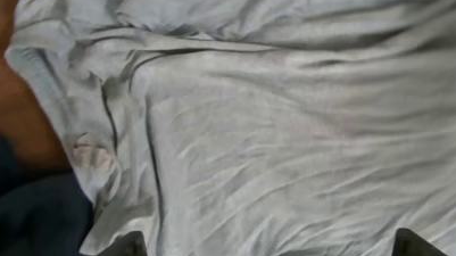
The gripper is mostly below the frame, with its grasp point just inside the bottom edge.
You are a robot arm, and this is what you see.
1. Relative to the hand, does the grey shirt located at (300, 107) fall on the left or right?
right
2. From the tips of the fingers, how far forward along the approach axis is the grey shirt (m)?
about 0.243 meters
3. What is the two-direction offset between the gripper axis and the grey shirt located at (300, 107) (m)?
right 0.026 meters; down 0.070 meters
